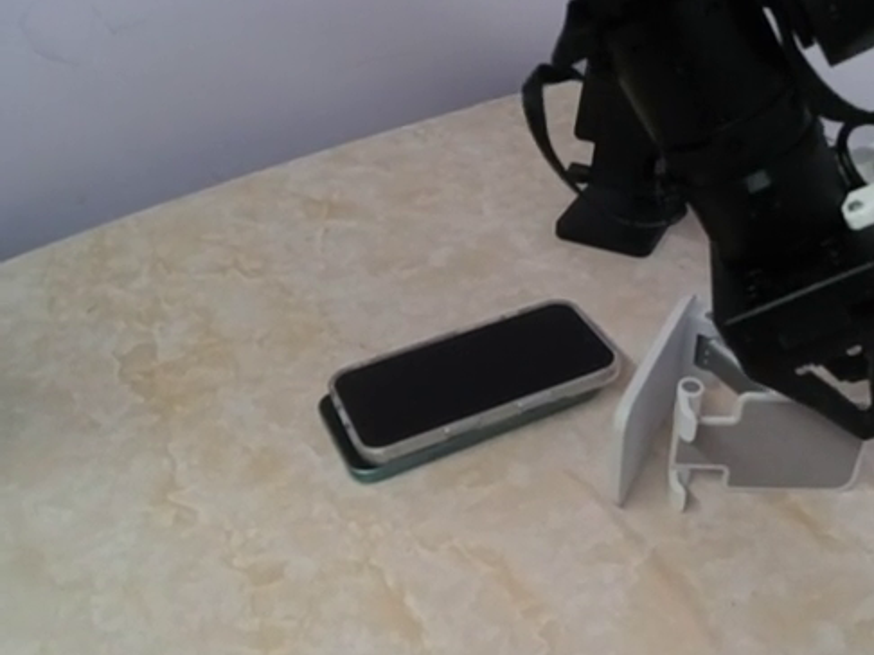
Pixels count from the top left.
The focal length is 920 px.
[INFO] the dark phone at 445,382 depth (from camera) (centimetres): 48.7
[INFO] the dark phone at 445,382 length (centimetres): 14.8
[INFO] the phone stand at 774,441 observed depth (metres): 0.434
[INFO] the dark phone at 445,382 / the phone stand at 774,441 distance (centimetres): 17.5
